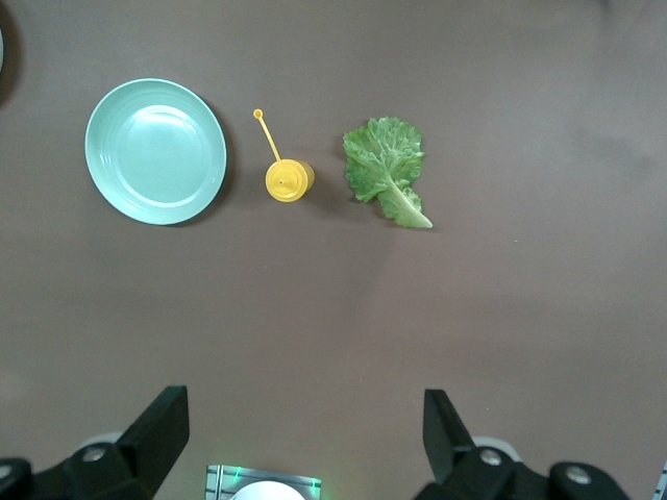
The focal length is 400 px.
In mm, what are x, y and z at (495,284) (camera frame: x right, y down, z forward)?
(245, 51, 618)

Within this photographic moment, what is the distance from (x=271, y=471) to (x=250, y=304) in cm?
30.1

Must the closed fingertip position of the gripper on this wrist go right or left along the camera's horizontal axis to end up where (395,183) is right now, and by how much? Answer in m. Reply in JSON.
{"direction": "right", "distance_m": 0.094}

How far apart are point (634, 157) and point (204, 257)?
0.650 metres

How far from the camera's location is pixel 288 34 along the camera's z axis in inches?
21.68

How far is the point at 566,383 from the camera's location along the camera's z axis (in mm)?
649

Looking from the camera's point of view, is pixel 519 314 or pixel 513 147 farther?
pixel 519 314

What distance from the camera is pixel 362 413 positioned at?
66.2 cm

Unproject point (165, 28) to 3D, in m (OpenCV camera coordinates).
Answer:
(-0.236, -0.308, 0.550)

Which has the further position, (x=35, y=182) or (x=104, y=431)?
(x=104, y=431)

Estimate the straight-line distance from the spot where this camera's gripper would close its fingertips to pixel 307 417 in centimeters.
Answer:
54.6

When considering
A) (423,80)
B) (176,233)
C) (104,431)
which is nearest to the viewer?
(423,80)

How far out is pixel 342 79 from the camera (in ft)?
1.844

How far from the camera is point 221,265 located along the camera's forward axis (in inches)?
24.23

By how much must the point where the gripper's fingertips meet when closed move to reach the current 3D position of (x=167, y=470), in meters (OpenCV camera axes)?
(-0.046, 0.013, -0.030)

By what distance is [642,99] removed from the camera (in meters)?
0.564

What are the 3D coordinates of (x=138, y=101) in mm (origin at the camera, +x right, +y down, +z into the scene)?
(-276, -210, 558)

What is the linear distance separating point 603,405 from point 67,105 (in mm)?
949

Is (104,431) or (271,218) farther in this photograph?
(104,431)

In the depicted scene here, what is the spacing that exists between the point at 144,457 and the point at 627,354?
74.5cm

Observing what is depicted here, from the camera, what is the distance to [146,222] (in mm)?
581

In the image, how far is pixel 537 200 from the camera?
59.2 centimetres

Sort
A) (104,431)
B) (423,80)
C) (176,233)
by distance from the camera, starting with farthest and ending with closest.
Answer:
(104,431) → (176,233) → (423,80)

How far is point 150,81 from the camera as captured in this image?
0.543m

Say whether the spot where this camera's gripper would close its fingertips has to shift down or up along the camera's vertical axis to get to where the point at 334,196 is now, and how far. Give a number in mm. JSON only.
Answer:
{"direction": "up", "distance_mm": 142}

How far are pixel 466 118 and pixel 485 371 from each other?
39.3 cm

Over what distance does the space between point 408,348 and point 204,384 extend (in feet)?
1.098
